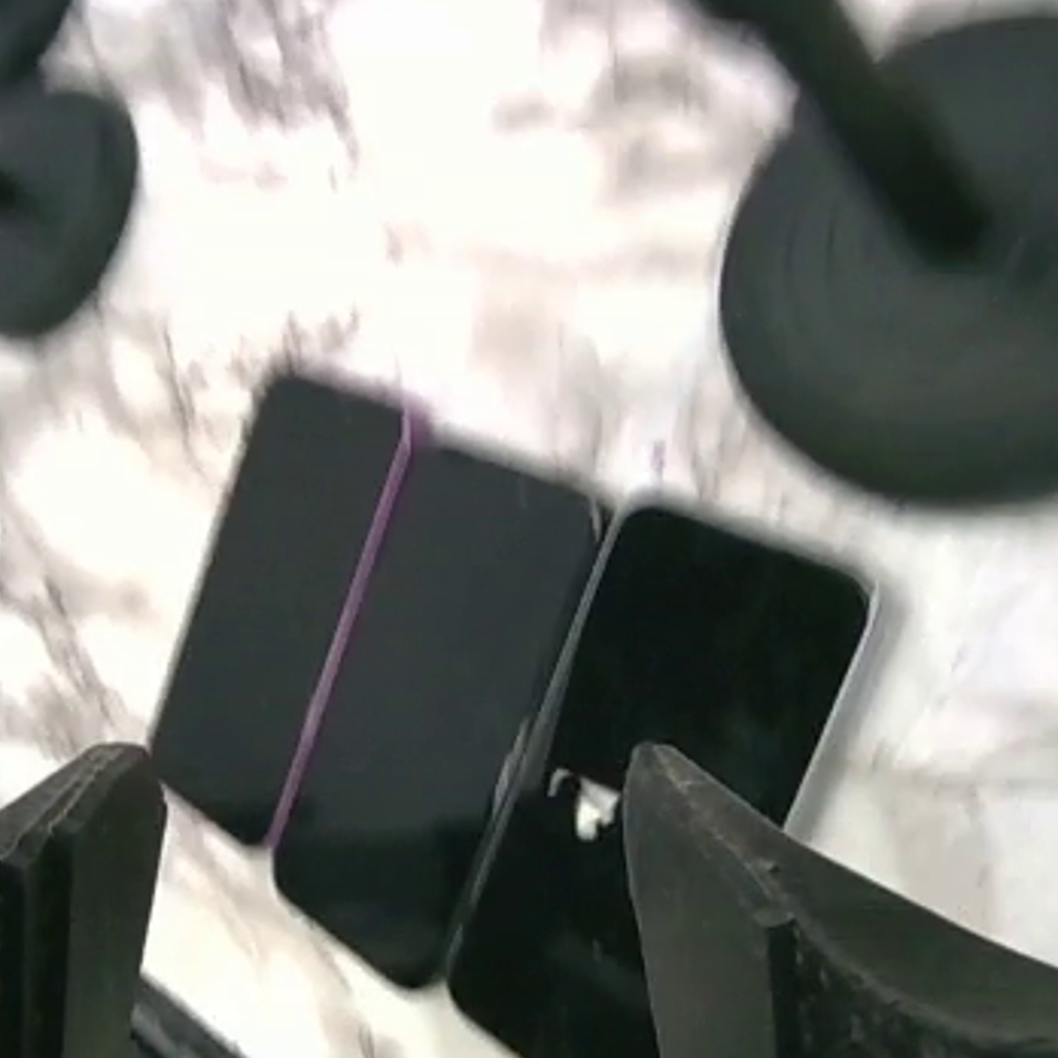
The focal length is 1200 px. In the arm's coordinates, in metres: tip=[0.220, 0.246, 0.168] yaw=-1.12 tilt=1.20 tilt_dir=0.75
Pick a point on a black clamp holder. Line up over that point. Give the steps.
Black clamp holder: at (1001, 262)
Spot straight below the gripper: (829, 827)
Gap right in the image ≈ 0.054 m
Gap up in the image ≈ 0.109 m
Image right, in the arm's axes = (cos(yaw), sin(yaw)) = (cos(-1.12), sin(-1.12)) = (0.436, -0.900)
Image up, in the arm's axes = (-sin(yaw), cos(yaw)) = (0.900, 0.436)
Move = gap right × image right + gap up × image up = 0.054 × (0.436, -0.900) + 0.109 × (0.900, 0.436) = (0.122, -0.001) m
Goal = tip + move = (0.220, 0.246) + (0.122, -0.001) = (0.342, 0.245) m
Distance to move = √(0.122² + (-0.001)²) = 0.122 m
Lined up to begin with (within 0.02 m)? 0.122 ≥ 0.02, so no
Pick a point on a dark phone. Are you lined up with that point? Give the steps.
Dark phone: at (487, 560)
Spot straight below the gripper: (829, 827)
Gap right in the image ≈ -0.083 m
Gap up in the image ≈ 0.075 m
Image right, in the arm's axes = (cos(yaw), sin(yaw)) = (cos(-1.12), sin(-1.12)) = (0.436, -0.900)
Image up, in the arm's axes = (-sin(yaw), cos(yaw)) = (0.900, 0.436)
Move = gap right × image right + gap up × image up = -0.083 × (0.436, -0.900) + 0.075 × (0.900, 0.436) = (0.031, 0.107) m
Goal = tip + move = (0.220, 0.246) + (0.031, 0.107) = (0.251, 0.353) m
Distance to move = √(0.031² + 0.107²) = 0.111 m
Lined up (within 0.02 m)? 0.111 ≥ 0.02, so no
